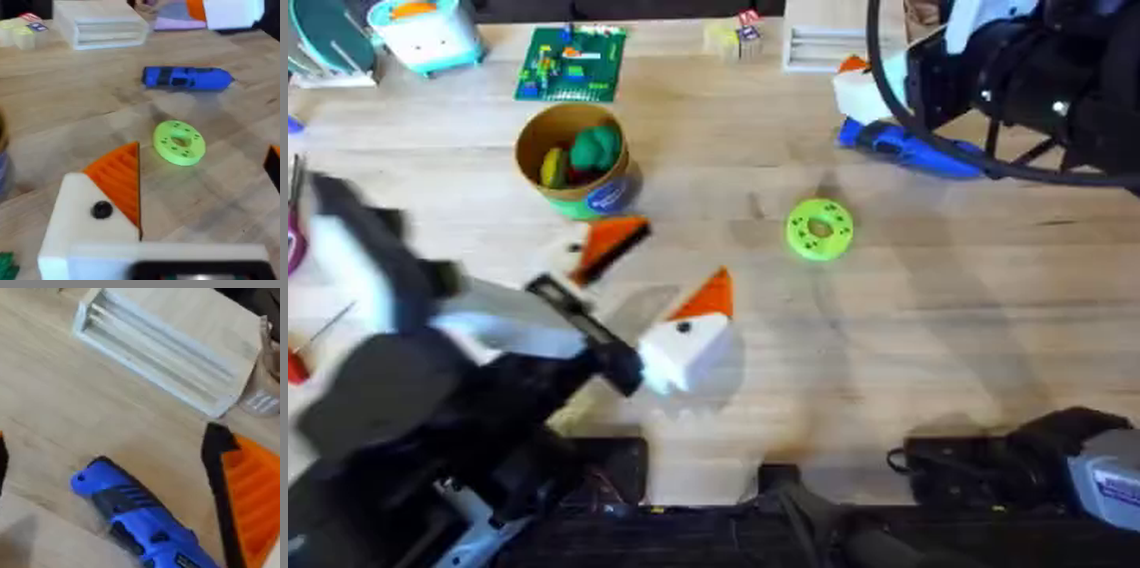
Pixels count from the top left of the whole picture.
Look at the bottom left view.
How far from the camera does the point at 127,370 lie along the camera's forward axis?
1.543 feet

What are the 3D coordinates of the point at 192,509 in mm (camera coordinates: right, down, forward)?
(50, 80, 427)

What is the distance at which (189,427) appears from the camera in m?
0.464

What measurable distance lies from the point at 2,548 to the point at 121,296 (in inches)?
10.72

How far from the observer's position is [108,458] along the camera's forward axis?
42.2 cm

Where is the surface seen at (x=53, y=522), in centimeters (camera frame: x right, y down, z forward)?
(-7.8, 8.5, 38.0)

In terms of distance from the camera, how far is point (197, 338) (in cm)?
45.1

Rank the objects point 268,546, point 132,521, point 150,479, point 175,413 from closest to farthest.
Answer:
point 268,546, point 132,521, point 150,479, point 175,413

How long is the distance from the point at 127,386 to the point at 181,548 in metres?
0.182

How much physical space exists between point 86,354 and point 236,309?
6.73 inches

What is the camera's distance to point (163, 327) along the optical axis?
44.8 cm

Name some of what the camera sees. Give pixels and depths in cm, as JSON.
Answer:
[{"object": "blue screwdriver", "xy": [163, 538], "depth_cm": 36.5}]

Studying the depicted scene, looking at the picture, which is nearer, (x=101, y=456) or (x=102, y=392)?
(x=101, y=456)

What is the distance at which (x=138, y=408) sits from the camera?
45.5 cm

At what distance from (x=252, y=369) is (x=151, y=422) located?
0.119m

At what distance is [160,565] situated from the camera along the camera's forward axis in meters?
0.358

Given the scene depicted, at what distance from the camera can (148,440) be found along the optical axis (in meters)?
0.443

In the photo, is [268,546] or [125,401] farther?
[125,401]
